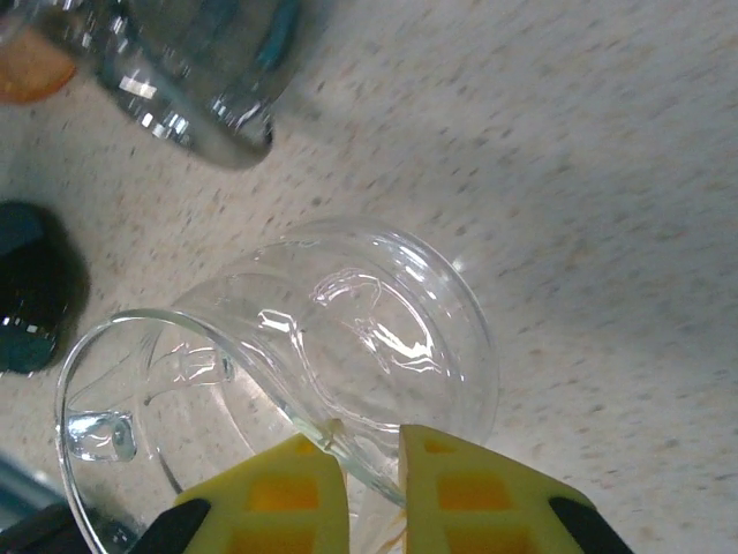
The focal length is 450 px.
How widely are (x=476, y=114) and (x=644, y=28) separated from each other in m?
0.061

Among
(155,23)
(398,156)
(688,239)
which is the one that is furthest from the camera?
(398,156)

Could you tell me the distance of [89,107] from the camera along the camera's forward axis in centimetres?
23.0

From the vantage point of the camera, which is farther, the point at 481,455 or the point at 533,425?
the point at 533,425

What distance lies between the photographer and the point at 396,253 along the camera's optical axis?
0.183 m

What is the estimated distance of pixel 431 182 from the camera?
0.584ft

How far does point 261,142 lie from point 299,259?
5.4cm

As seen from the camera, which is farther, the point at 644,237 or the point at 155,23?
the point at 644,237

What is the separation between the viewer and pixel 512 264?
0.170 metres

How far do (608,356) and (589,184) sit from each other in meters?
0.062

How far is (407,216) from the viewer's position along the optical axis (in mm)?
181

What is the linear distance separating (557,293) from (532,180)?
43 millimetres

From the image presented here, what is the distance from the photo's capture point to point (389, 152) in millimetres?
183

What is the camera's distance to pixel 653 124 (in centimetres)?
15.3

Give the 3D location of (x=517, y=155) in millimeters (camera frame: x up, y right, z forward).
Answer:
(47, 55, 168)

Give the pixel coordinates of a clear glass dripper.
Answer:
(346, 335)

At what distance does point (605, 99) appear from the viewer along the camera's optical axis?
0.158m

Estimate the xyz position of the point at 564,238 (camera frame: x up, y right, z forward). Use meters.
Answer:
(0.016, 0.071, 0.164)
